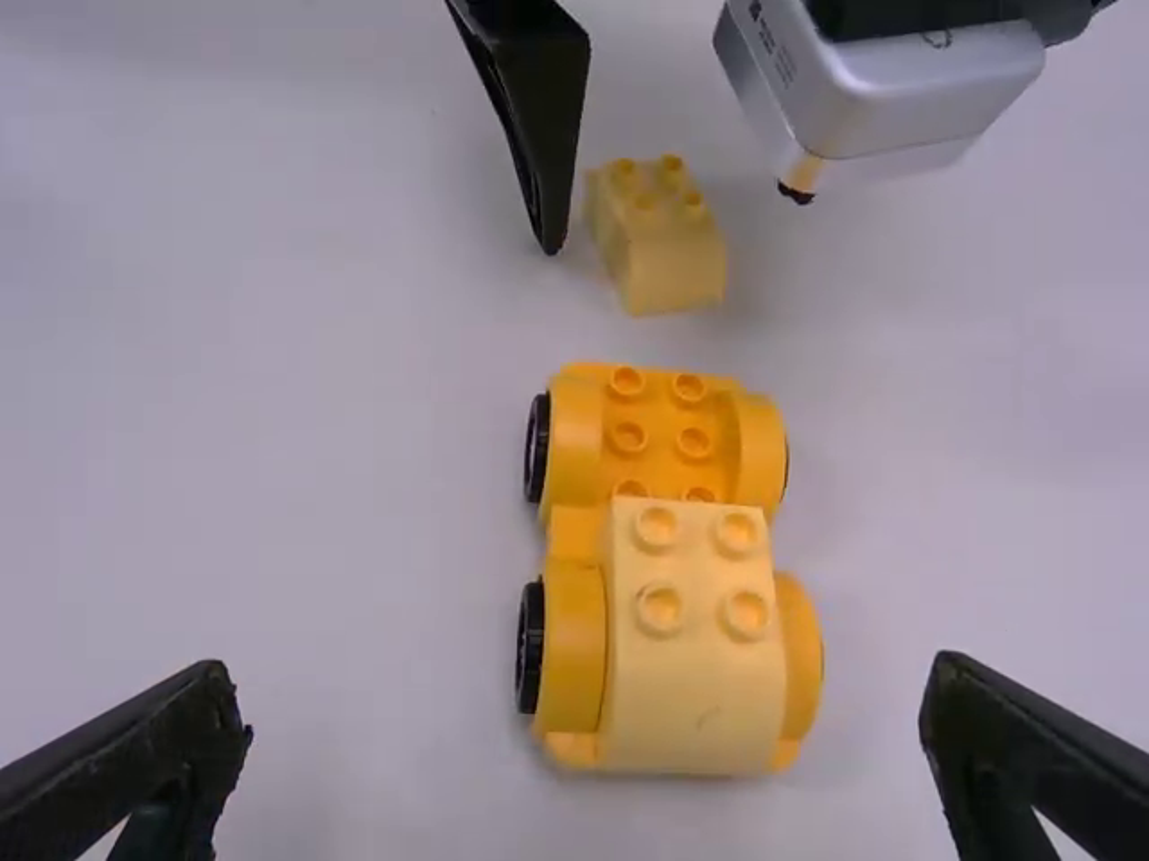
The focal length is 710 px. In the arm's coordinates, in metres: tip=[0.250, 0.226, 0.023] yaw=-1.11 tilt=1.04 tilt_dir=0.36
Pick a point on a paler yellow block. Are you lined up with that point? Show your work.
Paler yellow block: pixel (692, 689)
Going straight down, the gripper lands at: (540, 756)
Error right in the image ≈ 0.025 m
Error up in the image ≈ 0.009 m
Image right, in the arm's axes = (cos(yaw), sin(yaw)) = (cos(-1.11), sin(-1.11)) = (0.445, -0.896)
Image up, in the arm's axes = (-sin(yaw), cos(yaw)) = (0.896, 0.445)
Move = error right × image right + error up × image up = 0.025 × (0.445, -0.896) + 0.009 × (0.896, 0.445) = (0.019, -0.018) m
Target = tip + move = (0.250, 0.226) + (0.019, -0.018) = (0.269, 0.208) m
Length of the move = √(0.019² + (-0.018)²) = 0.026 m
Lined up (within 0.02 m)? 0.026 ≥ 0.02, so no
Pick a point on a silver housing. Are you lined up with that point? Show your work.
Silver housing: pixel (880, 92)
Going straight down, the gripper lands at: (540, 756)
Error right in the image ≈ 0.042 m
Error up in the image ≈ 0.084 m
Image right, in the arm's axes = (cos(yaw), sin(yaw)) = (cos(-1.11), sin(-1.11)) = (0.445, -0.896)
Image up, in the arm's axes = (-sin(yaw), cos(yaw)) = (0.896, 0.445)
Move = error right × image right + error up × image up = 0.042 × (0.445, -0.896) + 0.084 × (0.896, 0.445) = (0.094, 0.000) m
Target = tip + move = (0.250, 0.226) + (0.094, 0.000) = (0.344, 0.226) m
Length of the move = √(0.094² + 0.000²) = 0.094 m
Lined up (within 0.02 m)? 0.094 ≥ 0.02, so no
